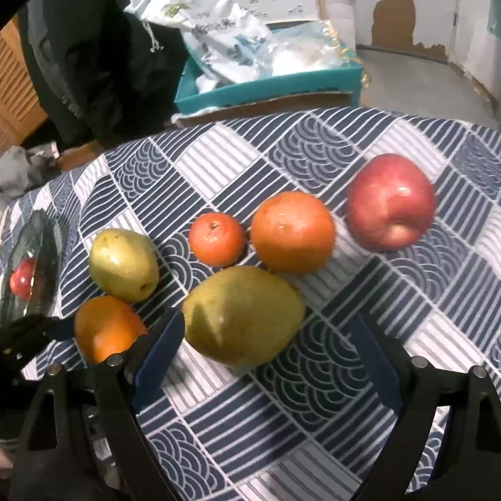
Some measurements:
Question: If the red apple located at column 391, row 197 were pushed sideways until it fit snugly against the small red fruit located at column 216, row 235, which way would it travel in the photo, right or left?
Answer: Left.

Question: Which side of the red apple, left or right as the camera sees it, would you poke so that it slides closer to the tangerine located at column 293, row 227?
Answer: Right.

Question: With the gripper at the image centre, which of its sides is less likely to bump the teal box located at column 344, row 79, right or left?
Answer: Left.

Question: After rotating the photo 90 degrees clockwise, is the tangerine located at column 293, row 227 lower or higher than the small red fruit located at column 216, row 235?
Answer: Lower.

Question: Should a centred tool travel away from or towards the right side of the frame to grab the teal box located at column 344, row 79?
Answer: Towards.

